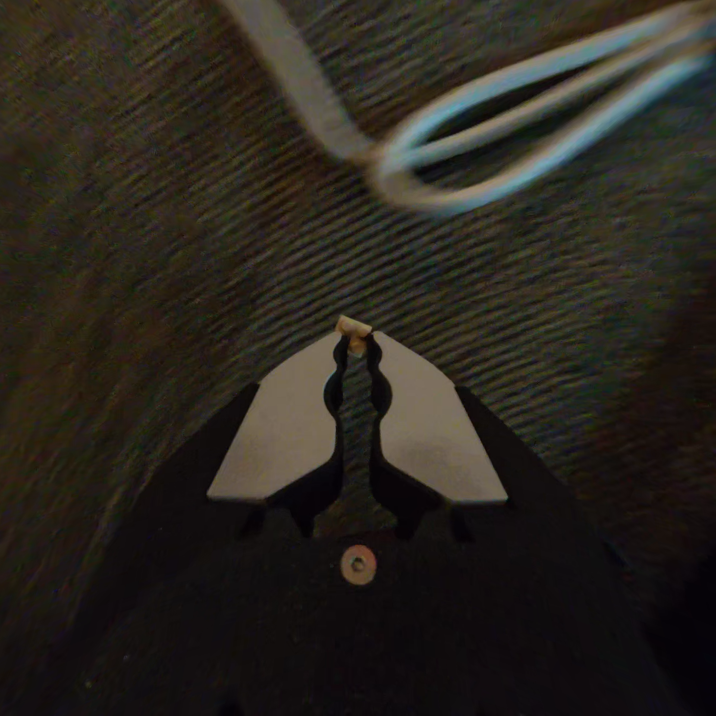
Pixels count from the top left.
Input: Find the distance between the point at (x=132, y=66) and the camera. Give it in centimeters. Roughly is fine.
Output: 17 cm
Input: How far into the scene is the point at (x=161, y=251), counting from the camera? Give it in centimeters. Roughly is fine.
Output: 18 cm
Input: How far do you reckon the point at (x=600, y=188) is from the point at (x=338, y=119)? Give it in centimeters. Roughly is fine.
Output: 14 cm
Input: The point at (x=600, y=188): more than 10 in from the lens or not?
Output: no
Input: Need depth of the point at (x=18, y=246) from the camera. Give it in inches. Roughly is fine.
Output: 8 in
